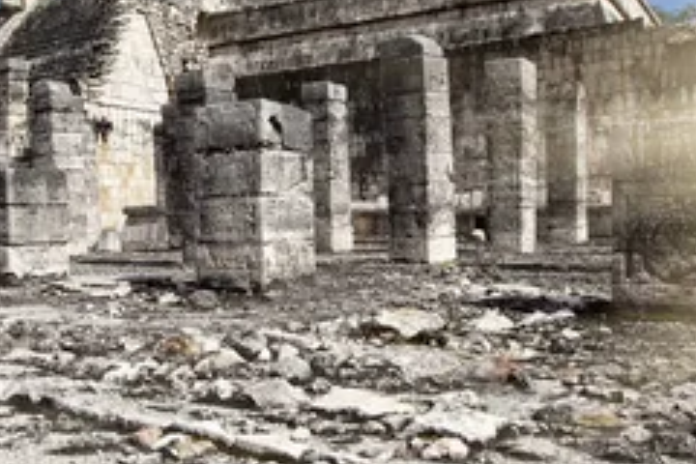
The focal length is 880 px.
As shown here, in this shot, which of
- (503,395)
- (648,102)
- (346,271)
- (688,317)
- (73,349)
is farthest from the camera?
(648,102)

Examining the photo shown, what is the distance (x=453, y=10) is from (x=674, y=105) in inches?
247

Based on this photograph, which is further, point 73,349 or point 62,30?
point 62,30

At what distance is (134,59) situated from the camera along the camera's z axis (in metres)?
20.0

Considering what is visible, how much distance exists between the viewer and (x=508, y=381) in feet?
13.2

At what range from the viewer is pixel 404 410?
11.0 ft

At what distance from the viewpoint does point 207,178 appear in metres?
8.05

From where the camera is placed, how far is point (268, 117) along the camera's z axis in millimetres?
7835

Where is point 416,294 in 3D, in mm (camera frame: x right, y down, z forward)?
(517, 502, 7230)

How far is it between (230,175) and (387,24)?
13528 mm

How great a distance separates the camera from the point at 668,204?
5927 mm

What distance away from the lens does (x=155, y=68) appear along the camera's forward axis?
20748mm

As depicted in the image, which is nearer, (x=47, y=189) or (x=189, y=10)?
(x=47, y=189)

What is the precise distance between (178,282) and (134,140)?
12.1m

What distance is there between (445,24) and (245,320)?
14.7 metres

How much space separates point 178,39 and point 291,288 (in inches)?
605

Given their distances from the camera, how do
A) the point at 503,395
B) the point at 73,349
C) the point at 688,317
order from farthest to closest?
the point at 688,317 > the point at 73,349 > the point at 503,395

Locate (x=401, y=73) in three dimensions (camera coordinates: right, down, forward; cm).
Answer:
(60, -192, 1104)

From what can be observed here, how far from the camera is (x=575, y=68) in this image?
15.8 meters

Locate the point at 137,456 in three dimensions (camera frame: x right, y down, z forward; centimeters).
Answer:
(-70, 75, 285)

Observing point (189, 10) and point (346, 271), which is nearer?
point (346, 271)

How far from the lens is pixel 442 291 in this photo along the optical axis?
736 centimetres

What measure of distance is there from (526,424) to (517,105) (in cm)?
938
